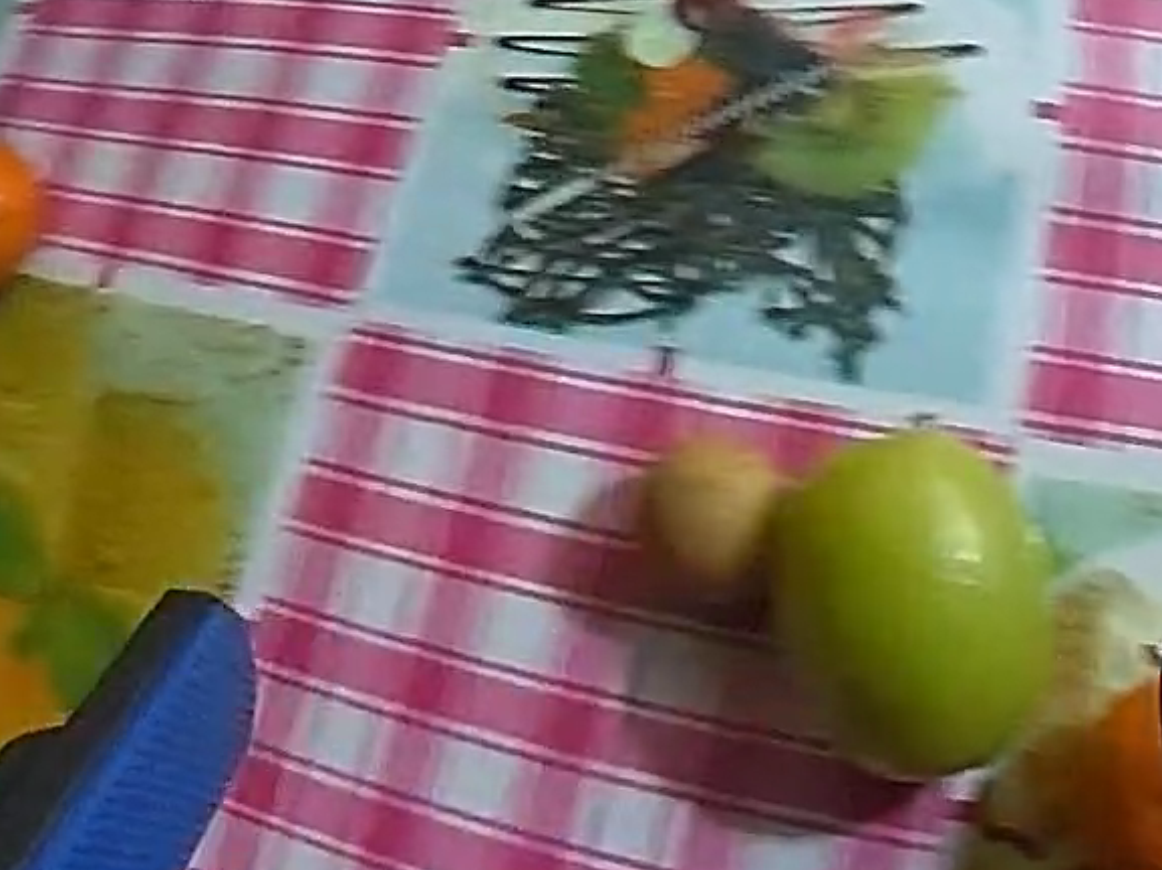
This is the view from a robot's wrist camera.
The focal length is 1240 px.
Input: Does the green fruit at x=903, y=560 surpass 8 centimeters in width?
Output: no
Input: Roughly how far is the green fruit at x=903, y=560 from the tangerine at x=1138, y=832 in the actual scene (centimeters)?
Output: Straight line: 5.1 centimeters.
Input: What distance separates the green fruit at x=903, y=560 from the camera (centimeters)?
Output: It's about 16.0 centimeters away.
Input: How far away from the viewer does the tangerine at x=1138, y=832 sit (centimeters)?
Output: 14.8 centimeters.
